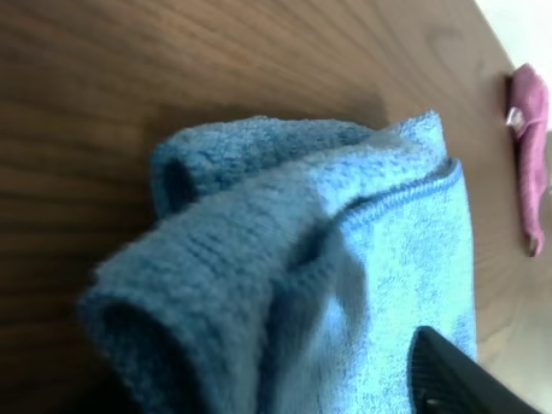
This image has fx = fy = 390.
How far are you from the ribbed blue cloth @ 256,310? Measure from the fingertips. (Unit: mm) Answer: 25 mm
